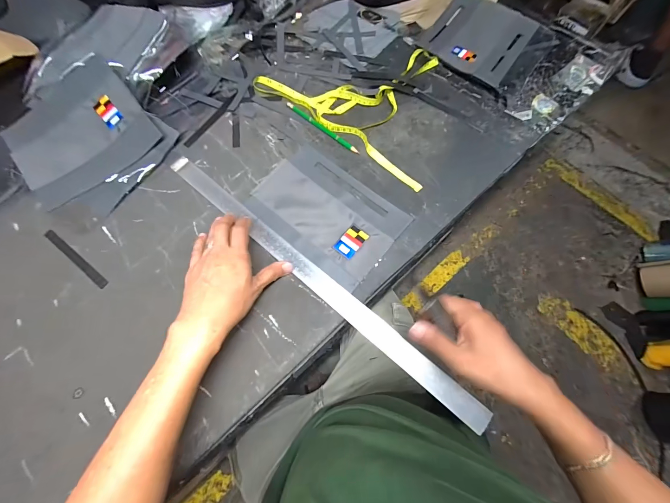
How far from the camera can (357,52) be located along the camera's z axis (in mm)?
562

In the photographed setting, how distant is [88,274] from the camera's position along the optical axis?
0.42 metres

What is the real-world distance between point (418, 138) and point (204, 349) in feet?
1.49

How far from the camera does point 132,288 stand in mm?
406

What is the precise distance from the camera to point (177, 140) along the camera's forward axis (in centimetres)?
48.4

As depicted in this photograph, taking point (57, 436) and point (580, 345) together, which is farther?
point (580, 345)

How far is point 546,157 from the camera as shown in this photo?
5.273 ft

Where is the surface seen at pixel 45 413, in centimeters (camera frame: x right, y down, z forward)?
(-35.6, 19.9, 35.1)

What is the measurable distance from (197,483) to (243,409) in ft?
3.10

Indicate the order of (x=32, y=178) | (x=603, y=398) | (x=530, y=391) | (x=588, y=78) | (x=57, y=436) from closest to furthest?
(x=530, y=391) < (x=57, y=436) < (x=32, y=178) < (x=588, y=78) < (x=603, y=398)

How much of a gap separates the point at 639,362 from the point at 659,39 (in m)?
1.66

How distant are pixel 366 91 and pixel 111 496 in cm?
61.8

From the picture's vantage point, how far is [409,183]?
0.46 meters

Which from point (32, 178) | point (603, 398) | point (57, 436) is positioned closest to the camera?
point (57, 436)

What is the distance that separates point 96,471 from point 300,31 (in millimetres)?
732

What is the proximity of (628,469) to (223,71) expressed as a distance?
2.612 feet

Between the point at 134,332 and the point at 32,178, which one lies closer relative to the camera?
the point at 134,332

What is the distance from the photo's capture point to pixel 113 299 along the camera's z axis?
40.2cm

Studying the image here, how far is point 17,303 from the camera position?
403mm

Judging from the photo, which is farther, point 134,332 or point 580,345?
point 580,345

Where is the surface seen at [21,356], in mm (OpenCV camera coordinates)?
(-418, 139, 381)

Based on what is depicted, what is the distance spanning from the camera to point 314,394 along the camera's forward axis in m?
0.56

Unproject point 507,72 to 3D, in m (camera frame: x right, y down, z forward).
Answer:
(0.351, -0.365, 0.581)
